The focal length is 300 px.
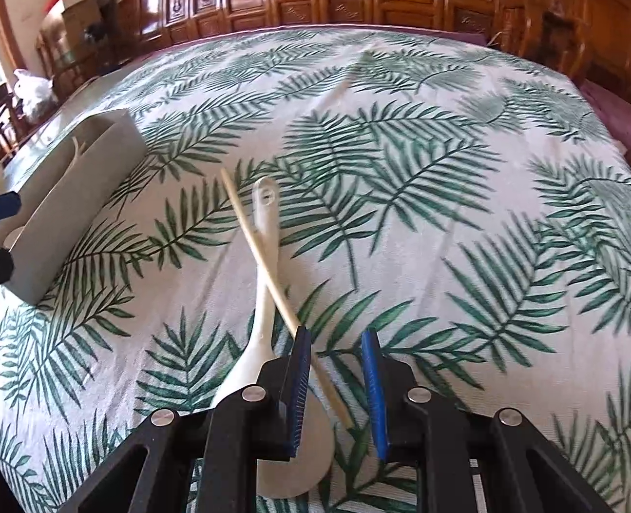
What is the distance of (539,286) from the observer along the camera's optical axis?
0.135 metres

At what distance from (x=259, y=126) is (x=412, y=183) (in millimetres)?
150

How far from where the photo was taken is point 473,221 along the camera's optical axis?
166 millimetres

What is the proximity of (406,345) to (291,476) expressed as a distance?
3.06 inches

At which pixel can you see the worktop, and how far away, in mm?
[484,226], 163 mm

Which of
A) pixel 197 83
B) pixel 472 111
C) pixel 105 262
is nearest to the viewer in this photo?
pixel 105 262

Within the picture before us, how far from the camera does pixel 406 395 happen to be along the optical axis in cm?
7.6

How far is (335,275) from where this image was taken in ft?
0.515

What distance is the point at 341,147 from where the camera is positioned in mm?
220

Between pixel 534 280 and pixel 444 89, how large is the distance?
0.784 feet

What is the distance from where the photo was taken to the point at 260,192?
0.626ft

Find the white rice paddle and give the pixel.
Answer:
(264, 324)

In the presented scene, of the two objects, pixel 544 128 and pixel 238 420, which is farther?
pixel 544 128

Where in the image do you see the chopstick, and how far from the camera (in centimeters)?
(263,267), 16.0 centimeters

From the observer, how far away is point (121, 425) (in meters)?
0.119

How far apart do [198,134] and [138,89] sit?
1.129 ft

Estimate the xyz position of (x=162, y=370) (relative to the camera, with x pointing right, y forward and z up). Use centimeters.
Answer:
(-8.3, 13.7, -6.0)

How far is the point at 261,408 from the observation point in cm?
7.2

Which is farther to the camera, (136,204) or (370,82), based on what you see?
(370,82)

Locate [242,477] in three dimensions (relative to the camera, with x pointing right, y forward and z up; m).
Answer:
(-0.016, 0.049, -0.046)
